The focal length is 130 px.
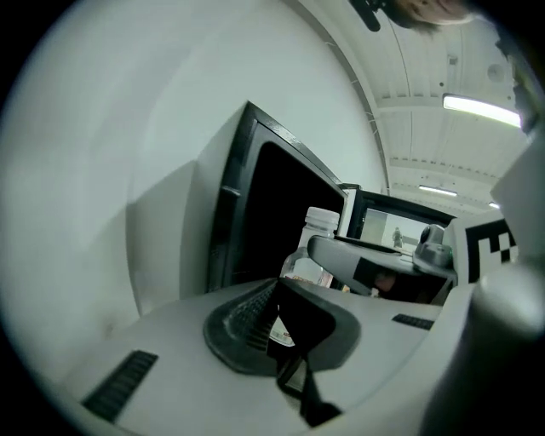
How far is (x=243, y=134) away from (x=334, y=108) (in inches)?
47.42

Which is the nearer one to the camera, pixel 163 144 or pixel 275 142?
pixel 275 142

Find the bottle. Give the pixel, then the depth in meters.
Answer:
(317, 228), 0.150 meters

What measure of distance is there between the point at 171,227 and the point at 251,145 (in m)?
0.420

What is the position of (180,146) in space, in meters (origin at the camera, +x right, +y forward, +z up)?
(-0.311, 0.331, 0.225)

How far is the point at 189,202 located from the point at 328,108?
1.130 meters

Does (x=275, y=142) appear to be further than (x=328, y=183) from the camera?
No

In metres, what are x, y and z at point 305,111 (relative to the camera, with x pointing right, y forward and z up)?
(0.177, 0.643, 0.631)

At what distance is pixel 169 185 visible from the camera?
1.119 ft

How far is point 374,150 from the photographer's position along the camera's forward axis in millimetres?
1855

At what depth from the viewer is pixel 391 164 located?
248.7 cm

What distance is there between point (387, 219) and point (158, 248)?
2.439 ft

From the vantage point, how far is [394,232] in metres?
0.301

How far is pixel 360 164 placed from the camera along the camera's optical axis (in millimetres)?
1406

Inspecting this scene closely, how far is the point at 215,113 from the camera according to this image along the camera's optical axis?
1.200 ft

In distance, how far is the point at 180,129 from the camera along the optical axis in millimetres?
314

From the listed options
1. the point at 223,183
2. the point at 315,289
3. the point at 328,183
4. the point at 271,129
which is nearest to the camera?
the point at 315,289

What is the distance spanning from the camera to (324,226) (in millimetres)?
146
